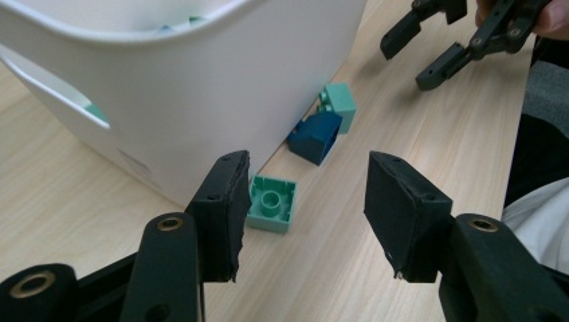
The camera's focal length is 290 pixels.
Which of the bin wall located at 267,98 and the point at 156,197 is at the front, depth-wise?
the bin wall located at 267,98

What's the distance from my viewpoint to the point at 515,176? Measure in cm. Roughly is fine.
approximately 32 cm

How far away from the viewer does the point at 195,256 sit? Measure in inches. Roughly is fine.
approximately 2 in

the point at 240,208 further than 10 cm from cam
no

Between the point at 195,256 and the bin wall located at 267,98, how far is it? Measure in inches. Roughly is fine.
approximately 5 in

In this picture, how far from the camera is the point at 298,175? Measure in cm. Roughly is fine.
approximately 24 cm

